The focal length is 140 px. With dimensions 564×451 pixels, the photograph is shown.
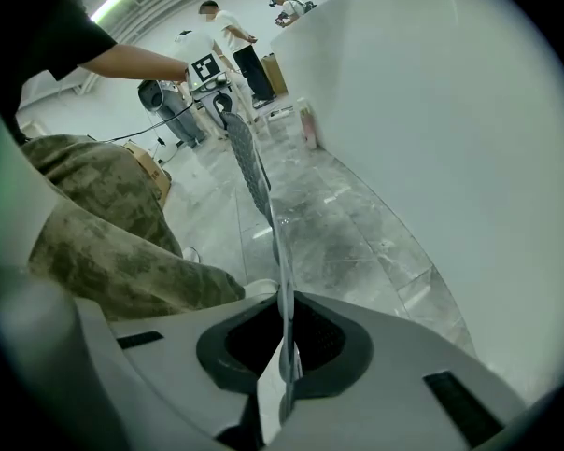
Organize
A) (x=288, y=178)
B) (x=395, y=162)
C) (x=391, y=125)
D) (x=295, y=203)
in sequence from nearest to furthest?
(x=391, y=125) < (x=395, y=162) < (x=295, y=203) < (x=288, y=178)

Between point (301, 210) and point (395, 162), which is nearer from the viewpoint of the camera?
point (395, 162)

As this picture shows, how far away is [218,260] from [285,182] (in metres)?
0.444

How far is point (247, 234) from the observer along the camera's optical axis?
0.551 meters

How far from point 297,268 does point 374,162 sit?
40.6 centimetres

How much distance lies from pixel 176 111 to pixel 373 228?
7.969 ft

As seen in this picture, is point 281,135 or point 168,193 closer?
point 281,135

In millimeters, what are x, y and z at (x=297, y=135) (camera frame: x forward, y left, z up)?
(822, -97, 588)

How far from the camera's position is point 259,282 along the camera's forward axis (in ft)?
1.380

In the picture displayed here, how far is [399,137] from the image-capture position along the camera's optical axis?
0.736ft

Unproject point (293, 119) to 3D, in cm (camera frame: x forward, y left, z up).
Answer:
(98.9, -9.0, 86.7)

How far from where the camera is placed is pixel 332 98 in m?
0.348

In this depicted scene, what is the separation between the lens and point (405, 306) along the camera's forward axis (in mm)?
258

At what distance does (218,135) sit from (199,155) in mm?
312

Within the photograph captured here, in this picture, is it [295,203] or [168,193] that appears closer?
[295,203]

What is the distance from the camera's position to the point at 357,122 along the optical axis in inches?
12.87

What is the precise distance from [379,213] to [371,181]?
11.9 cm

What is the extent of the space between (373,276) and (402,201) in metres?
0.229

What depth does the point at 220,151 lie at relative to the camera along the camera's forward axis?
114.9 cm

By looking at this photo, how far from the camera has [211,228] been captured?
651 mm

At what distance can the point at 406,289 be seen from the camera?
0.908ft

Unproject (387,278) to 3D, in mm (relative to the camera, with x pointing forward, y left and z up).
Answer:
(312, -282, -146)

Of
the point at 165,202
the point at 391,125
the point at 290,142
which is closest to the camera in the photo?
the point at 391,125
